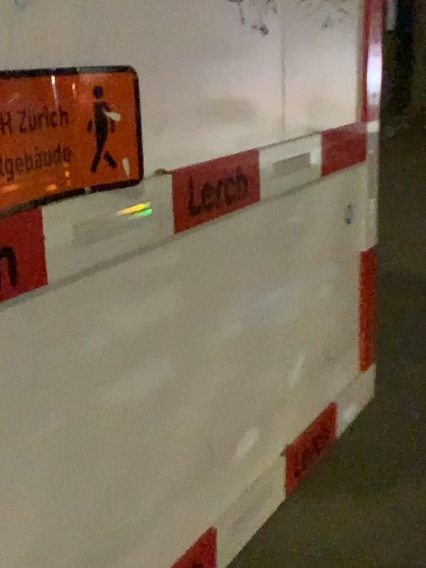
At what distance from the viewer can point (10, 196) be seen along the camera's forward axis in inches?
63.1

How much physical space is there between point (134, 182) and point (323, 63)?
1347mm

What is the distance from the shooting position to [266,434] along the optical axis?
9.49ft

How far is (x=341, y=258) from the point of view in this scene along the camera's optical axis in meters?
3.44

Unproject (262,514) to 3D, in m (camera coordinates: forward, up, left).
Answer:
(2.83, -0.69, -0.15)

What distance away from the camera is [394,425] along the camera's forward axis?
3565 mm

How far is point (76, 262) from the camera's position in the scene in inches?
75.2

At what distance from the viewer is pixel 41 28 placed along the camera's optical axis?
1722mm

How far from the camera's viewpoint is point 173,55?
2.18 m

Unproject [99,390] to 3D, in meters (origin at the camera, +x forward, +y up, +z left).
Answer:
(2.00, -0.23, 0.24)

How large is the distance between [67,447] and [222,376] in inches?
29.4

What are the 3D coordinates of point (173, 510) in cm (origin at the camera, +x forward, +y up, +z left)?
(236, -57, 10)

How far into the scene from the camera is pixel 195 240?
238 centimetres

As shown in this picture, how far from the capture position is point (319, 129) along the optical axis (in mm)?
3122
